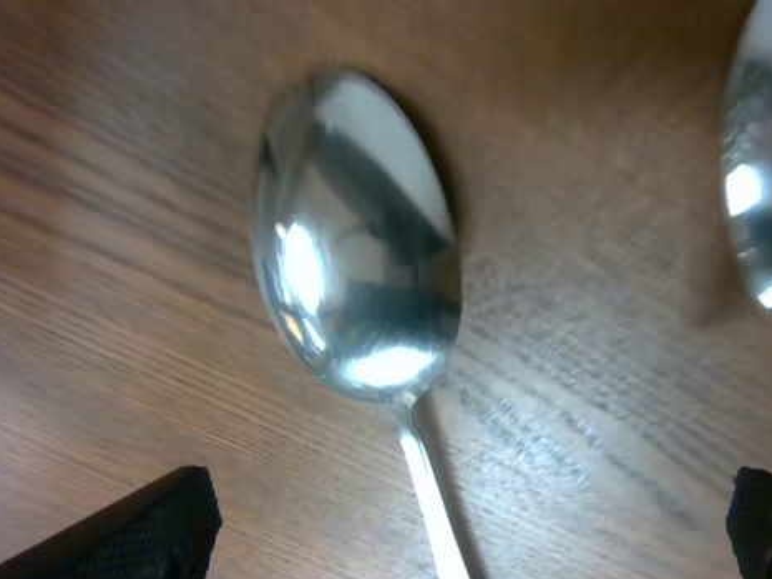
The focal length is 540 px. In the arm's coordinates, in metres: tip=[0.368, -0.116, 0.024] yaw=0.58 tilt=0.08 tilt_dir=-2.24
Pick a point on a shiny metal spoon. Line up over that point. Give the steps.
Shiny metal spoon: at (356, 243)
Where the gripper would land: (478, 380)
Offset right in the image ≈ -0.024 m
Offset up in the image ≈ 0.037 m
Image right, in the arm's axes = (cos(yaw), sin(yaw)) = (cos(0.58), sin(0.58)) = (0.836, 0.548)
Image up, in the arm's axes = (-sin(yaw), cos(yaw)) = (-0.548, 0.836)
Move = offset right × image right + offset up × image up = -0.024 × (0.836, 0.548) + 0.037 × (-0.548, 0.836) = (-0.040, 0.018) m
New position = tip + move = (0.368, -0.116) + (-0.040, 0.018) = (0.328, -0.098) m
Distance to move = √((-0.040)² + 0.018²) = 0.044 m
Lined up to begin with (within 0.02 m)? 0.044 ≥ 0.02, so no
